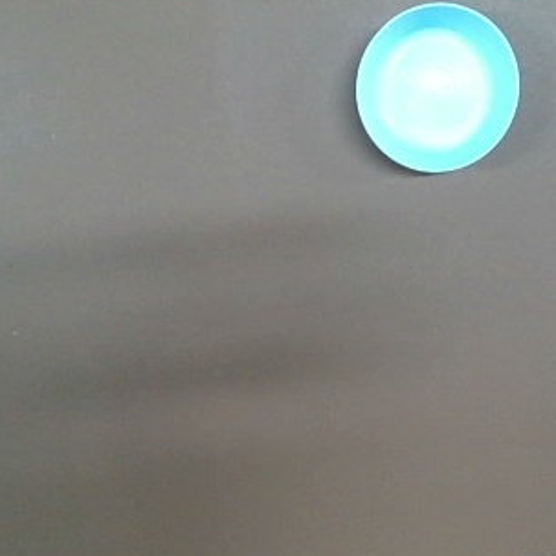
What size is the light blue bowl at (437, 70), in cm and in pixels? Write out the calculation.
True size ≈ 12.4 cm
Edge pixels: (437, 2), (437, 171)
Size in pixels = 171 − 2 = 169 px
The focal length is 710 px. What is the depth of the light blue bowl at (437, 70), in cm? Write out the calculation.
Distance from the camera = focal length × true size ÷ size in pixels = 710 × 12.4 ÷ 169 = 52.1 cm
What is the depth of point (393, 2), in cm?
54.3
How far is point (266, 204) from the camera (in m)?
0.59
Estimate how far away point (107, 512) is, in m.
0.67
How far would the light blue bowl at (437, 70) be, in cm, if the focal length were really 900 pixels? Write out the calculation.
Distance from the camera = focal length × true size ÷ size in pixels = 900 × 12.4 ÷ 169 = 66.0 cm
